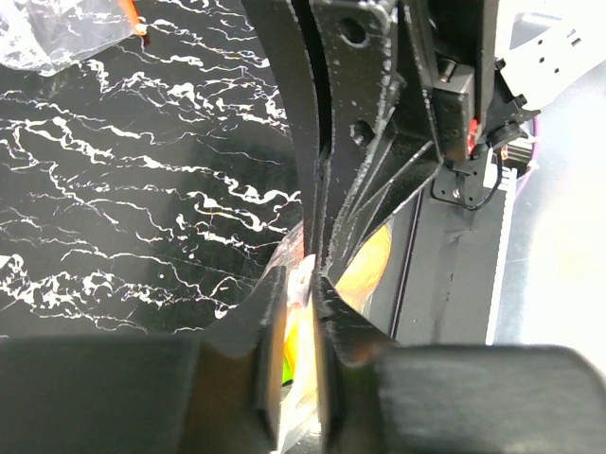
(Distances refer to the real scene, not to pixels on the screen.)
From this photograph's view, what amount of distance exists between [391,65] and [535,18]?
68.2cm

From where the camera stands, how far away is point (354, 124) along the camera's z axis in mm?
119

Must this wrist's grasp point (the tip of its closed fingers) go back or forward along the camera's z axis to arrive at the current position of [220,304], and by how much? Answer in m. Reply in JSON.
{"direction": "forward", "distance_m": 0.355}

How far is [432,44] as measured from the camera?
112mm

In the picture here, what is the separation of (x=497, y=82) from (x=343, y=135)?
1.213 feet

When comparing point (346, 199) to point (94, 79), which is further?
point (94, 79)

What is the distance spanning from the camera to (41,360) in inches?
1.30

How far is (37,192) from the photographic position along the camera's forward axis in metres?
0.537

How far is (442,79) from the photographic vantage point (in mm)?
125

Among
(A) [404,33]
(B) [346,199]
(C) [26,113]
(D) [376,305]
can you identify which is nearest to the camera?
(A) [404,33]

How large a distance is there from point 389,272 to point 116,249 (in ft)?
1.265

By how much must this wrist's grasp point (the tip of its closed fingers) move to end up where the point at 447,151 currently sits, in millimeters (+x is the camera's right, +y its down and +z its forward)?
(64, -54, 11)

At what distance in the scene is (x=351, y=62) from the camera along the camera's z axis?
10.1 cm

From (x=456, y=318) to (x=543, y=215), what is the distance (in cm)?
20.1

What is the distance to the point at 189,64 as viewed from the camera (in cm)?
57.9

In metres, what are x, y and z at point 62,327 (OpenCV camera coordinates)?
(-0.329, 0.133, 0.497)

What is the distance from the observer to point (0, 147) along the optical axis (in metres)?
0.551

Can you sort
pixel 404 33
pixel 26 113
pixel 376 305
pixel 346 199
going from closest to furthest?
pixel 404 33, pixel 346 199, pixel 376 305, pixel 26 113

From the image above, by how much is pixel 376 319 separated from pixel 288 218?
0.185 metres

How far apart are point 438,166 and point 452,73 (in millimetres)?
50

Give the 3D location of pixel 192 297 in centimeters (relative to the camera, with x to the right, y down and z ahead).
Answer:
(-15.3, 9.2, 50.6)

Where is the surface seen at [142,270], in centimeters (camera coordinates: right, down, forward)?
(-22.6, 5.7, 51.3)

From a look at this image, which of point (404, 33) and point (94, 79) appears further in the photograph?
point (94, 79)

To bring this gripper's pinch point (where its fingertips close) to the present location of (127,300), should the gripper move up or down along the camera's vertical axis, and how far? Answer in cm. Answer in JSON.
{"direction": "down", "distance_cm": 7.7}

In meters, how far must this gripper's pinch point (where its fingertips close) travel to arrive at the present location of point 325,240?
0.018

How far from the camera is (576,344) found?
0.490 metres

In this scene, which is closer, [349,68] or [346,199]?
[349,68]
